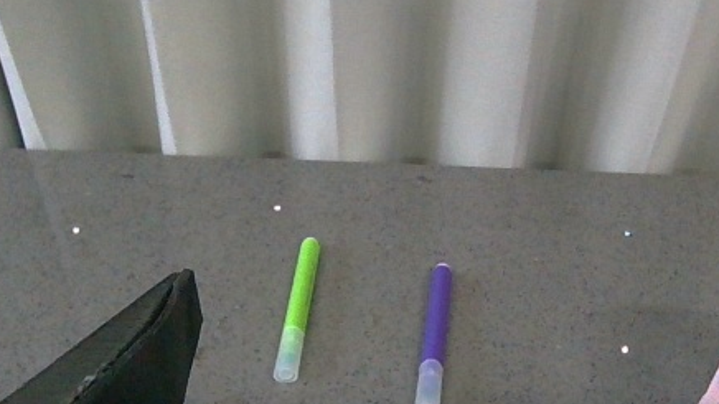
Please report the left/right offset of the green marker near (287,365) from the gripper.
left: 0.082 m
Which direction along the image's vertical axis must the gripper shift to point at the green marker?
down
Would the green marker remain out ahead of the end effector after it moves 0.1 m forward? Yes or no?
yes
